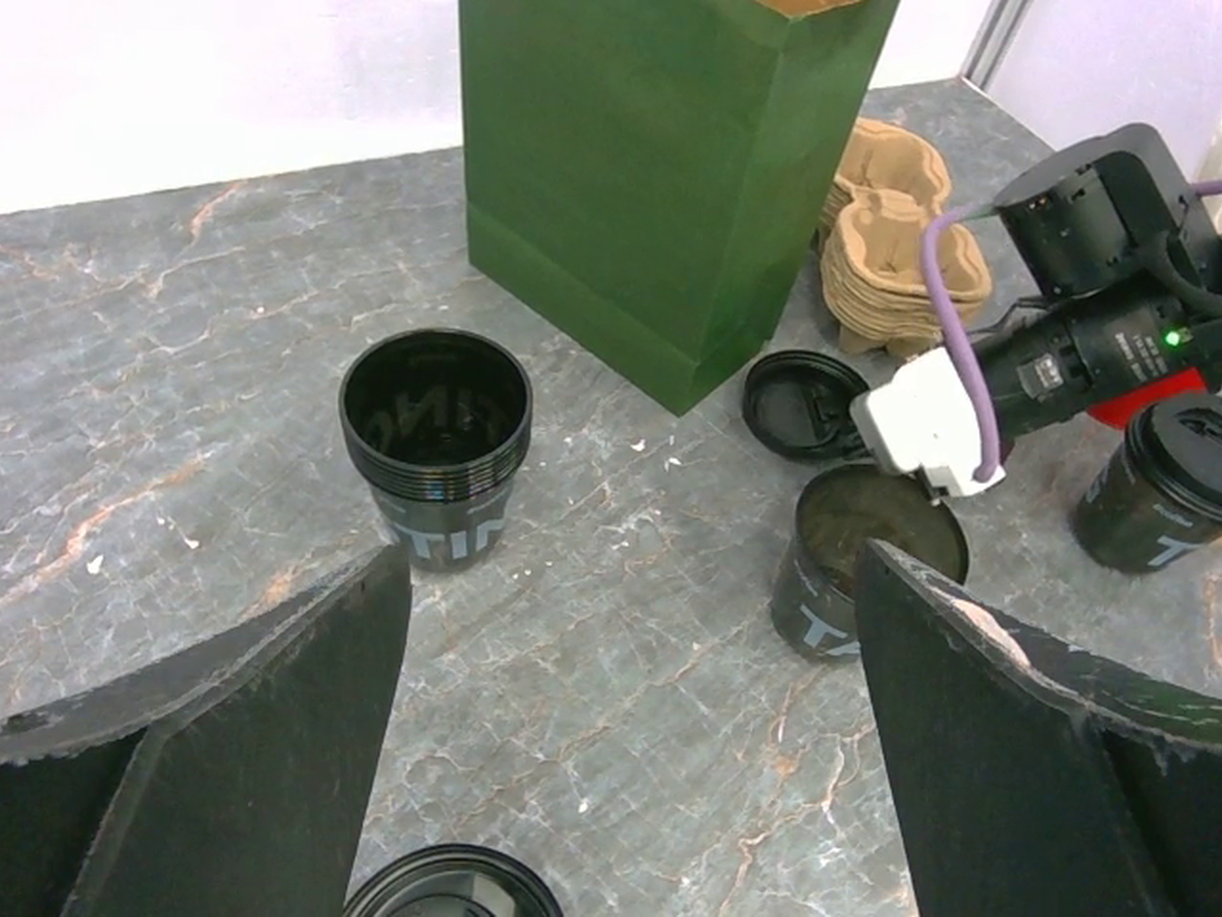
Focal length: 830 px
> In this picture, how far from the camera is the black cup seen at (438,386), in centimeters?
The depth is 43.4 cm.
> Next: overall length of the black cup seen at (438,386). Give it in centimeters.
Around 12.8 cm long.
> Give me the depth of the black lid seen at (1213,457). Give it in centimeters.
Depth: 46.2 cm.
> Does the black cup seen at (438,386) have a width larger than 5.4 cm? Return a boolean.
True
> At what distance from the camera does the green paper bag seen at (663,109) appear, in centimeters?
It's roughly 41.4 cm from the lens.
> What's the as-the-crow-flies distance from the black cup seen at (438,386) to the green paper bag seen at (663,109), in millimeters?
Somewhere around 182 mm.
